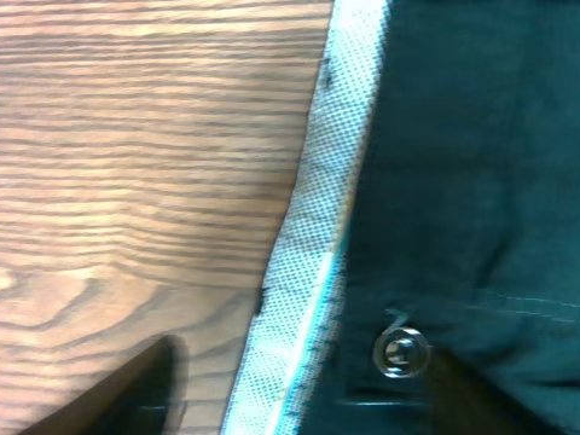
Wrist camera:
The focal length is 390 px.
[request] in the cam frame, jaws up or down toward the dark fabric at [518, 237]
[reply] Up.
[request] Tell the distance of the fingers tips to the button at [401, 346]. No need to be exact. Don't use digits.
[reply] Fifty-six millimetres.
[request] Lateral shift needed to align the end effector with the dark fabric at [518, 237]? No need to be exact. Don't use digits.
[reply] Right: seventy-one millimetres.
